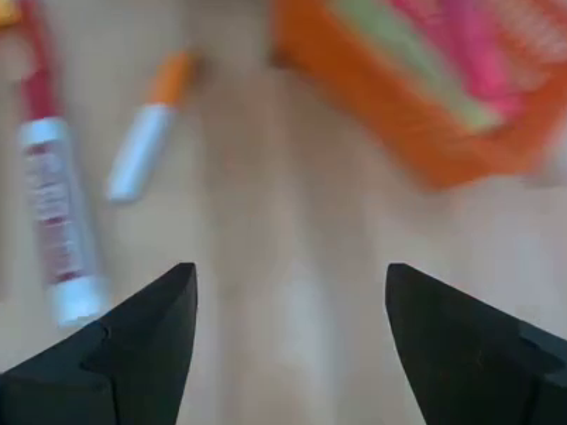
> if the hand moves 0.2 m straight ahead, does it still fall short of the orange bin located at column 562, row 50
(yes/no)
No
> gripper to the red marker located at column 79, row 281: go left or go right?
left
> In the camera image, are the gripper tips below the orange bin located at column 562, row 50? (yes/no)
Yes
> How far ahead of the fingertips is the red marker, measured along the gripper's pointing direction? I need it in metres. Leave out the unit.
0.066
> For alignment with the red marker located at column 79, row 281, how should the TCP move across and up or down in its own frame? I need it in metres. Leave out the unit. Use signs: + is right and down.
(-0.079, 0.041)
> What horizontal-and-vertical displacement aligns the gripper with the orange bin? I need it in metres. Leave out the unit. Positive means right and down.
(0.156, -0.045)
